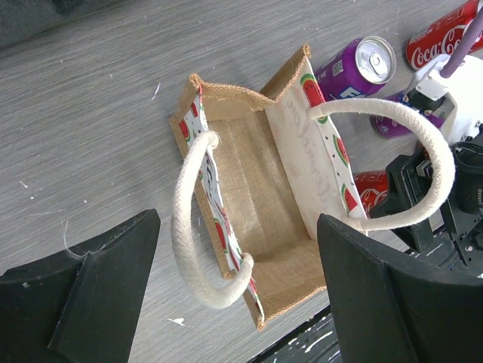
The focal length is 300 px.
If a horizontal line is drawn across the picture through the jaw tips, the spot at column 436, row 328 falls below it.
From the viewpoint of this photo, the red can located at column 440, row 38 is 411 mm away.
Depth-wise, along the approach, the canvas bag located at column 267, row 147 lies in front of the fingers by 214 mm.
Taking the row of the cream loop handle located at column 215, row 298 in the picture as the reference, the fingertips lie above it.
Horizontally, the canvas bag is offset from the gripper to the right.
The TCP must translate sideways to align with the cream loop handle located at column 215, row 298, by 11 mm left.
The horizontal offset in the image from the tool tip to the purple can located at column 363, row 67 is 136 mm right.
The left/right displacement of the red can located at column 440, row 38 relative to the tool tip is 281 mm right.
